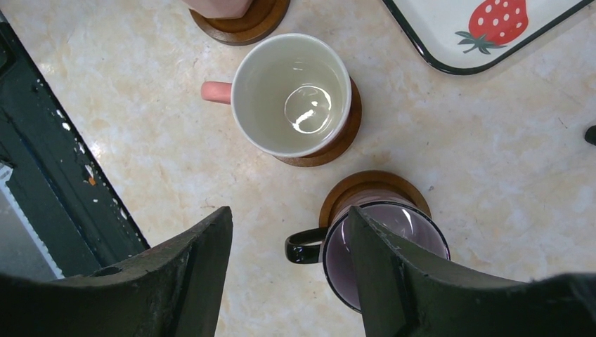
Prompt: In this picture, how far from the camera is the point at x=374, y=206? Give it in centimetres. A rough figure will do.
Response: 22 centimetres

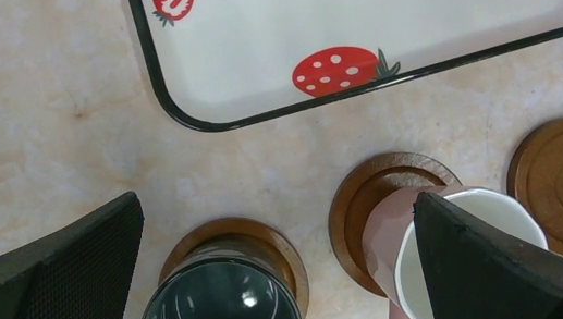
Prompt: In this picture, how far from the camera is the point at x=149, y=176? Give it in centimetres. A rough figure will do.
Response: 35 centimetres

